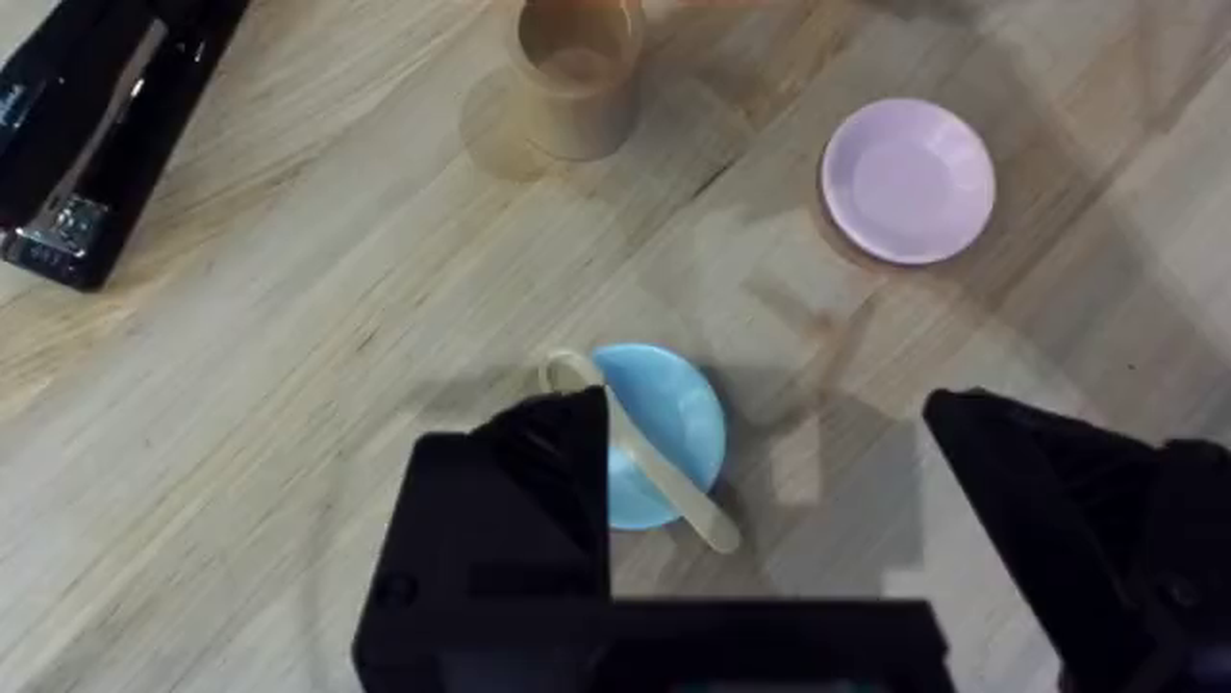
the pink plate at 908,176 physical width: 3 inches
